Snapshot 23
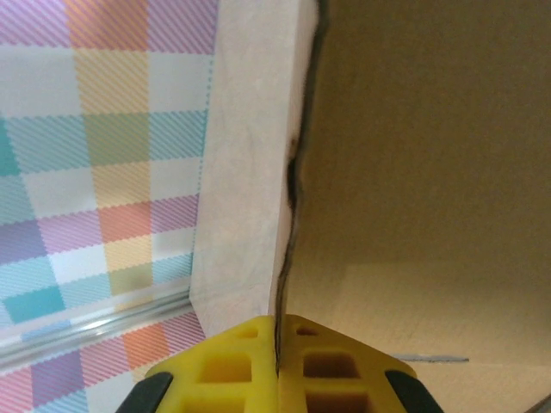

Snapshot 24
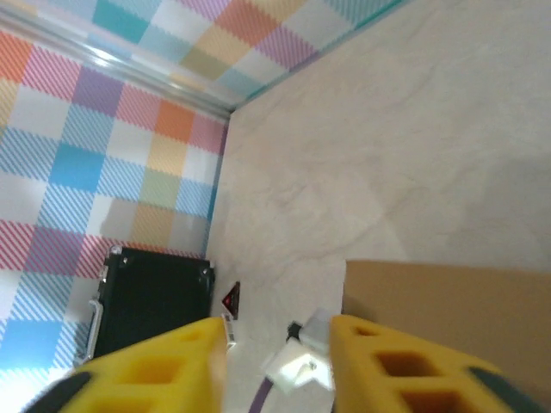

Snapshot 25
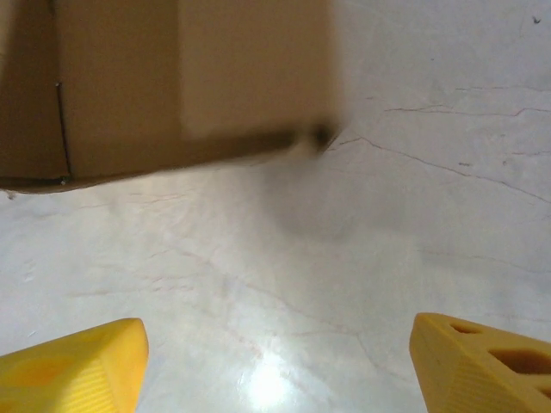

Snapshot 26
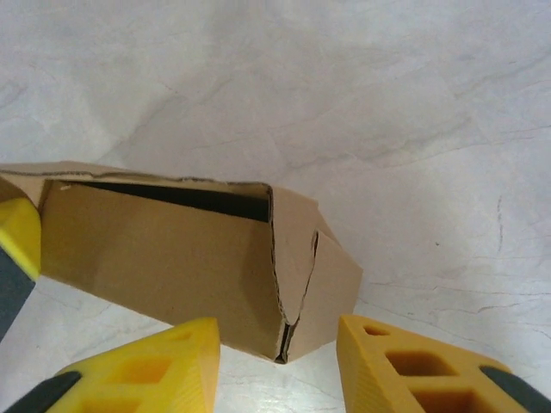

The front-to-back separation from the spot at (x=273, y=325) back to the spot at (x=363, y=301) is 15.3 cm.
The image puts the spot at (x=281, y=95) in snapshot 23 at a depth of 33.4 cm.
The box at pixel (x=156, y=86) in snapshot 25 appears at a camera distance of 16.7 cm.
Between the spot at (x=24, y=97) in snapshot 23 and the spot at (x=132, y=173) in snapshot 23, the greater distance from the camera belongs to the spot at (x=132, y=173) in snapshot 23.
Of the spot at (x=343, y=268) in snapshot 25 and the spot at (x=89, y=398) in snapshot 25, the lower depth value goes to the spot at (x=89, y=398) in snapshot 25.
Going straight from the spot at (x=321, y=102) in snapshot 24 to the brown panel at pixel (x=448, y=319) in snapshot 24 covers 45.5 cm.
